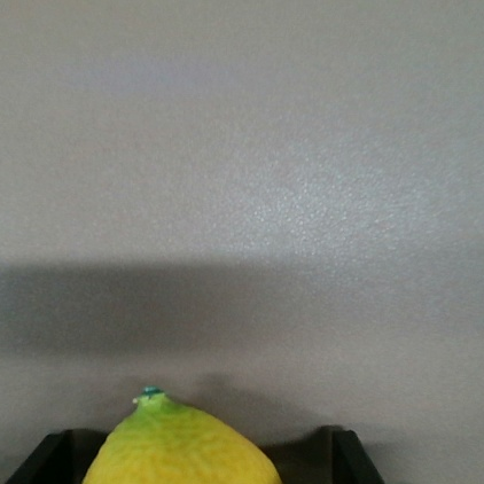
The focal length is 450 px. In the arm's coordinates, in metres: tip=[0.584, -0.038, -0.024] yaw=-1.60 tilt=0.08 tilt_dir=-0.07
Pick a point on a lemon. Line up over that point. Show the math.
Lemon: at (174, 482)
Spot straight below the gripper: (202, 438)
Error right in the image ≈ -0.004 m
Error up in the image ≈ 0.010 m (as if seen from straight overhead; perspective puts the point's pixel below the landing spot)
Image right, in the arm's axes = (cos(yaw), sin(yaw)) = (cos(-1.60), sin(-1.60)) = (-0.029, -1.000)
Image up, in the arm's axes = (-sin(yaw), cos(yaw)) = (1.000, -0.029)
Move = error right × image right + error up × image up = -0.004 × (-0.029, -1.000) + 0.010 × (1.000, -0.029) = (0.010, 0.004) m
Target = tip + move = (0.584, -0.038) + (0.010, 0.004) = (0.594, -0.034) m
Length of the move = √(0.010² + 0.004²) = 0.011 m
Lined up before moving (within 0.02 m)? 0.011 < 0.02, so yes
